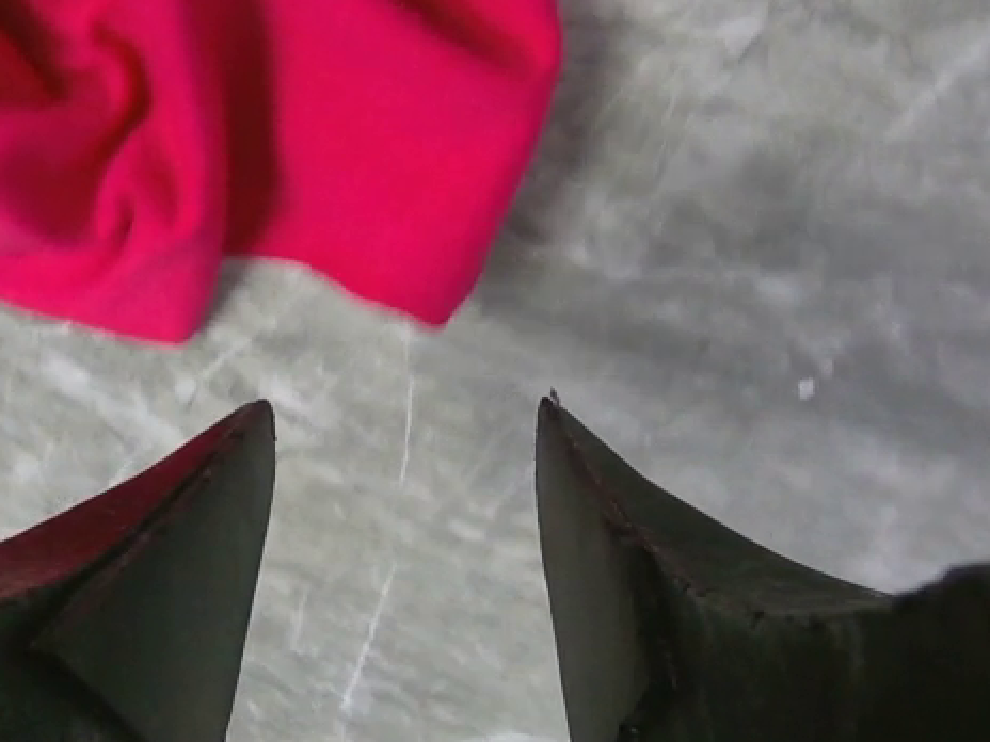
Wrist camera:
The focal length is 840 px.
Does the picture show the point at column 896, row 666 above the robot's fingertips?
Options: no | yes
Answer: no
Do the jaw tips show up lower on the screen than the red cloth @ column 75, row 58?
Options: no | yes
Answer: yes
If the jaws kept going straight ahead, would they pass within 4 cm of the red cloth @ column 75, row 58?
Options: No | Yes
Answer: No
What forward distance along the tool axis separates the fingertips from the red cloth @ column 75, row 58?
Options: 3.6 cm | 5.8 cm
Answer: 5.8 cm
